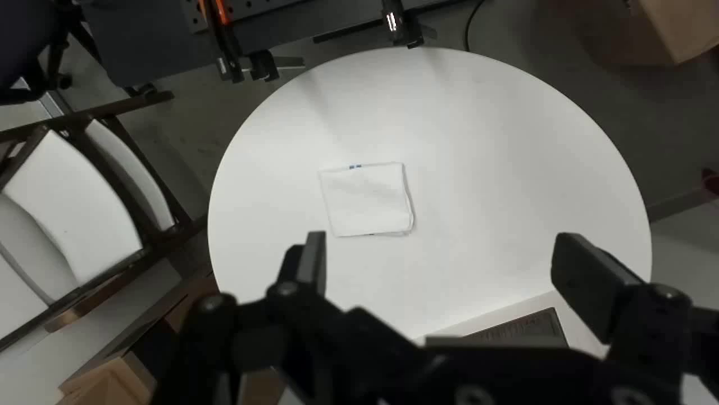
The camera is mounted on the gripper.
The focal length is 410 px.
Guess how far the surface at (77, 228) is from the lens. approx. 120.8 centimeters
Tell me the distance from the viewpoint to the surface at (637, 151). approx. 135.9 centimeters
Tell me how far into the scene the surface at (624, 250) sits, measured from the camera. approx. 74.9 centimeters
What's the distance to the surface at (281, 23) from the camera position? approx. 64.3 centimeters
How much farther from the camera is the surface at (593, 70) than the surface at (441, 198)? approx. 51.2 centimeters
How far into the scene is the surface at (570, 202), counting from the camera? approx. 74.2 centimeters
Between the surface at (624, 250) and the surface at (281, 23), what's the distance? approx. 71.2 centimeters
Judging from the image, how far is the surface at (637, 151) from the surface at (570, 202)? approx. 83.3 centimeters
